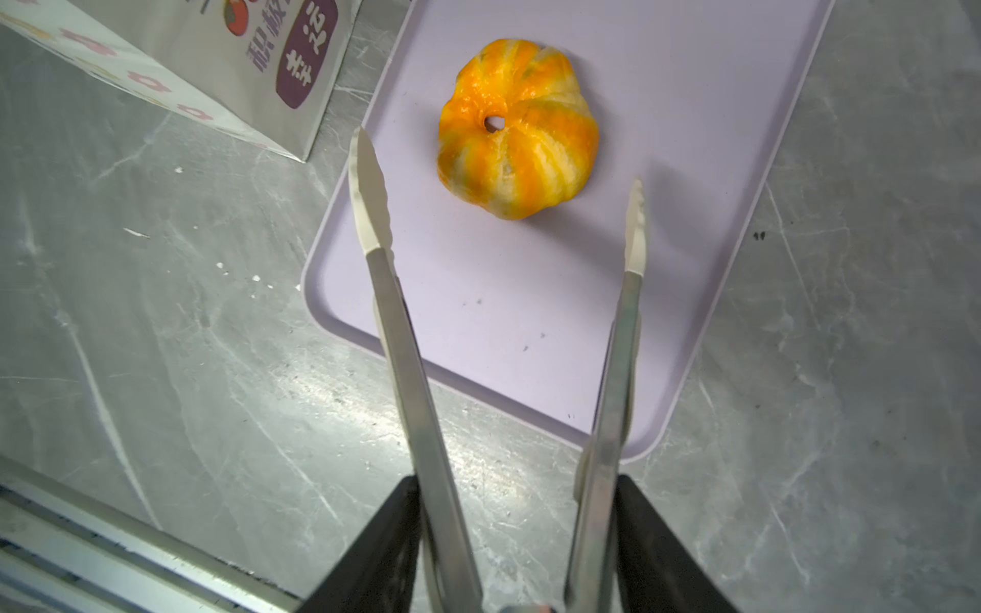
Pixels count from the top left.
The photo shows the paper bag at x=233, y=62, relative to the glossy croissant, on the left.
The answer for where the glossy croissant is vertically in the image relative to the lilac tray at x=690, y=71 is down.
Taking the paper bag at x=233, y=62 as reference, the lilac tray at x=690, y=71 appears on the right side in the photo.
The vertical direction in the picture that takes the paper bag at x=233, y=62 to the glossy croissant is down.
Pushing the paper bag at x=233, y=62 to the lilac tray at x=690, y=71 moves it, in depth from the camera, farther
